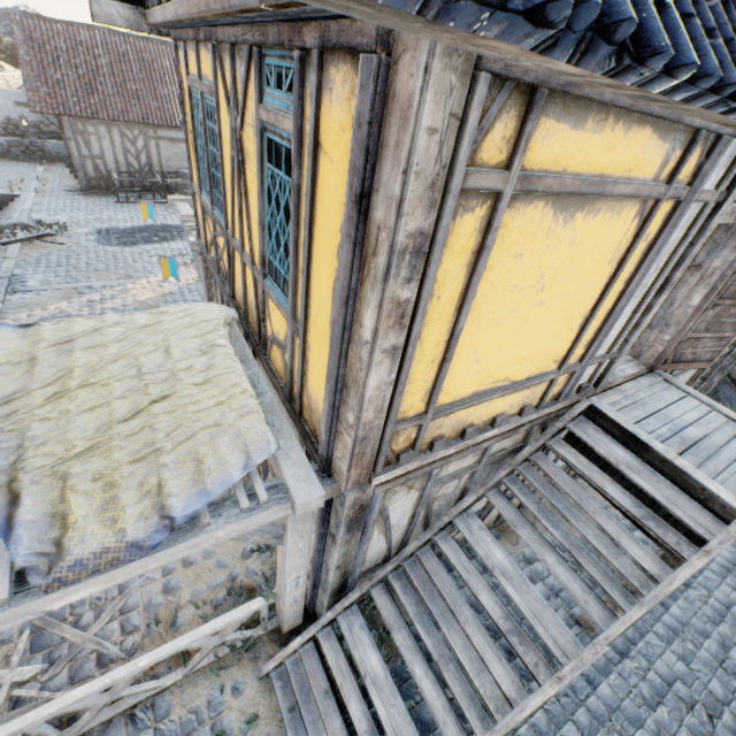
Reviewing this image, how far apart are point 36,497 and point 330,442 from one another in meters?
2.05

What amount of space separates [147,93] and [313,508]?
2144cm

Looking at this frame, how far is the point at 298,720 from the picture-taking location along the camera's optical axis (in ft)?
13.3

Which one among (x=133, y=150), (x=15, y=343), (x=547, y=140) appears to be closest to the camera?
(x=547, y=140)

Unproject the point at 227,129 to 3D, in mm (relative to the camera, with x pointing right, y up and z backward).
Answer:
(-1441, 2441, -3764)

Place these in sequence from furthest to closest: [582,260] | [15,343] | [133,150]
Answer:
[133,150], [15,343], [582,260]

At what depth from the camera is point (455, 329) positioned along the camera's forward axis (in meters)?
2.49

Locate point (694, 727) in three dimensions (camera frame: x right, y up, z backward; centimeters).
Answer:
(408, -449, -460)

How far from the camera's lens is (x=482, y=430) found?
12.4ft

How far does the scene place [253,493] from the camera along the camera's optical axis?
2957 mm

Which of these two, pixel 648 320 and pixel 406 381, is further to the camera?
pixel 648 320

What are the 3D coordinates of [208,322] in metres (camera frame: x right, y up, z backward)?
(-1.95, 0.56, -4.50)

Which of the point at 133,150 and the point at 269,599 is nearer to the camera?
the point at 269,599

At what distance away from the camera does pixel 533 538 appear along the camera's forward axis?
4.03m

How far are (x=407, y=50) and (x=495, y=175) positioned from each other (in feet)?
2.30

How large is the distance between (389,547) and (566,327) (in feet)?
10.2

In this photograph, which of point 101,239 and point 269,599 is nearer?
point 269,599

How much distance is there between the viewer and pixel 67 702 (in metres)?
3.32

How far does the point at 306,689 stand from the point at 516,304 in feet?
15.4

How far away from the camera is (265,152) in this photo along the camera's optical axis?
2965 mm

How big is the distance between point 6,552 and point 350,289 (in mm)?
2710

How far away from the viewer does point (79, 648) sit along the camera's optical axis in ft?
14.1

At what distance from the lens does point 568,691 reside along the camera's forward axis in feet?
15.4
